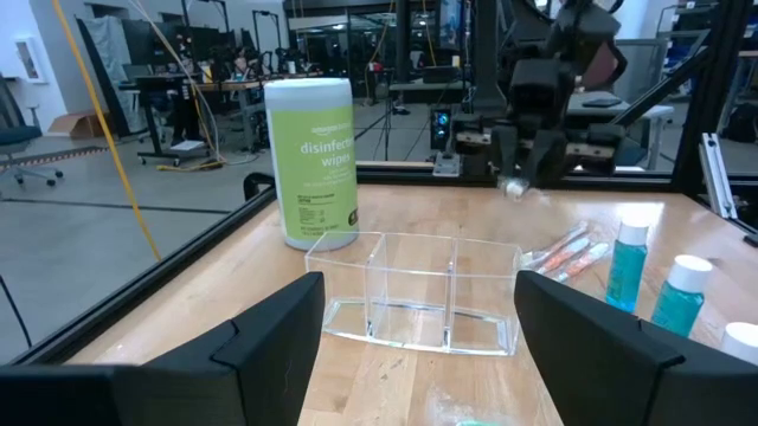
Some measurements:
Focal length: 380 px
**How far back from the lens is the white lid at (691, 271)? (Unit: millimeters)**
265mm

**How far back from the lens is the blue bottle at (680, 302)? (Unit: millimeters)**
278mm

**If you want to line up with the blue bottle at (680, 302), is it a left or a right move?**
right

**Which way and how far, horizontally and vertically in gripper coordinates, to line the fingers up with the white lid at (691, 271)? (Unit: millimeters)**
205mm right, 71mm down

